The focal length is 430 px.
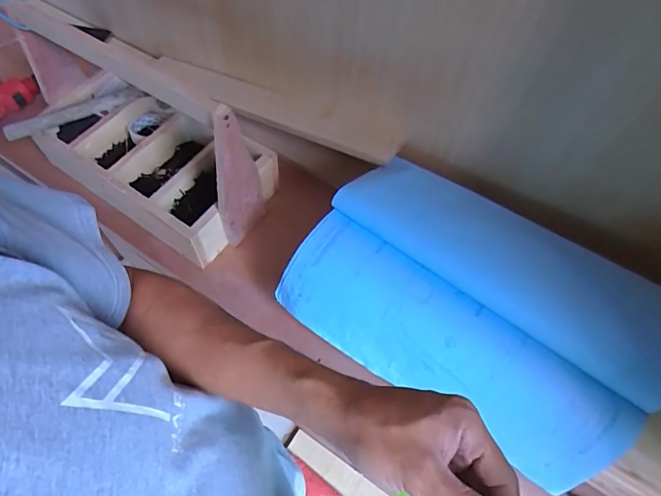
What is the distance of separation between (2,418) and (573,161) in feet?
2.403

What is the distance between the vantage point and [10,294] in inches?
7.60

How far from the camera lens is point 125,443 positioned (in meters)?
0.207

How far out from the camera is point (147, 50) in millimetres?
1033

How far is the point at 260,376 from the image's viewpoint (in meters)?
0.300

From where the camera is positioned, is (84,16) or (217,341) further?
(84,16)

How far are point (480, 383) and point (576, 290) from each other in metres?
0.187

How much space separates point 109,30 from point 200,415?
1122 millimetres

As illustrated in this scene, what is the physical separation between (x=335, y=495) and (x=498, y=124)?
100.0cm

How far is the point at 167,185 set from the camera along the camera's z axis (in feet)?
2.599

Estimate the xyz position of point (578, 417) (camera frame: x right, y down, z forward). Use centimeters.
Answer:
(32.3, 22.2, 58.8)

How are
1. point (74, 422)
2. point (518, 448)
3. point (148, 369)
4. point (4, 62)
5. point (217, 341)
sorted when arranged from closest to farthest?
point (74, 422)
point (148, 369)
point (217, 341)
point (518, 448)
point (4, 62)

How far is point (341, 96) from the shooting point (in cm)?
83.4

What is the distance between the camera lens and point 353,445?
261 millimetres

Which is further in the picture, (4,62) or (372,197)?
(4,62)

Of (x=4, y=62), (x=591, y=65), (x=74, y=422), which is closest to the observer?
(x=74, y=422)

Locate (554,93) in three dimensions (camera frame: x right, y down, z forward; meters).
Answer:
(0.303, -0.210, 0.607)

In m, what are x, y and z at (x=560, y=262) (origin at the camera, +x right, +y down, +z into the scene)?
(0.334, 0.022, 0.653)

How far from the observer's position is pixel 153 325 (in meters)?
0.335

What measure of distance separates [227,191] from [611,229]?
61.0cm

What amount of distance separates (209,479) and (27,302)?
0.538 ft

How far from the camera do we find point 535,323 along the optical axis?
61.4cm

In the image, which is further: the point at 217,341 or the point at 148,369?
the point at 217,341
